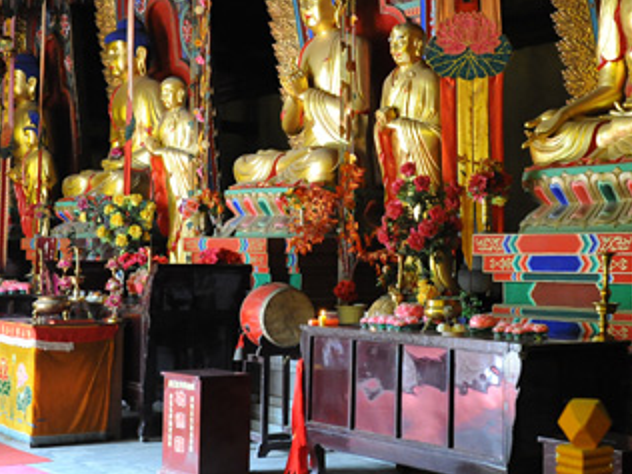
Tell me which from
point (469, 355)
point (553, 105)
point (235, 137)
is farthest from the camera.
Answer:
point (235, 137)

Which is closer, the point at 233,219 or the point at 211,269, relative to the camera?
the point at 211,269

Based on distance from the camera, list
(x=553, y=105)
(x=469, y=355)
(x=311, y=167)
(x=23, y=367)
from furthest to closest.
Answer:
(x=553, y=105), (x=311, y=167), (x=23, y=367), (x=469, y=355)

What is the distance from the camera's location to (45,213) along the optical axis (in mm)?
10461

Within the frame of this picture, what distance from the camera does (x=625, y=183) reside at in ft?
18.0

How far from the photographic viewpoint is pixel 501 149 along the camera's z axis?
260 inches

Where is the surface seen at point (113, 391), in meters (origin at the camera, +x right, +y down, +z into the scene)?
(-1.07, 0.81, 6.34)

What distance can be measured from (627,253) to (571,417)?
3519 millimetres

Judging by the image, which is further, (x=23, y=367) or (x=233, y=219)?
(x=233, y=219)

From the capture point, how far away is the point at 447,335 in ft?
15.1

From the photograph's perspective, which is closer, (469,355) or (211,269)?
(469,355)

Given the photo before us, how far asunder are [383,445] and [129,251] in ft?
14.3

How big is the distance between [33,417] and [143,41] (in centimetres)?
528

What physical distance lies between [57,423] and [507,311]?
2.36 metres

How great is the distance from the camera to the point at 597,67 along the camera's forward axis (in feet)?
20.8

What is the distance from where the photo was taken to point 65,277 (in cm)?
831

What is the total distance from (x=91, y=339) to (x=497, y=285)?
2236 mm

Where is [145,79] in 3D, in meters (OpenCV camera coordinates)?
(-1.51, -1.41, 10.42)

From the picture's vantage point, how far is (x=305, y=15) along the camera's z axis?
27.3 feet

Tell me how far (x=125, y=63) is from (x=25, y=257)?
6.61ft

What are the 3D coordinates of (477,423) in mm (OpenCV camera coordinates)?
(599, 690, 4325)

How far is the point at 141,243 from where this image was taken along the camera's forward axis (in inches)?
362

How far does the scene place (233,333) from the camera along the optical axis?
6771 millimetres
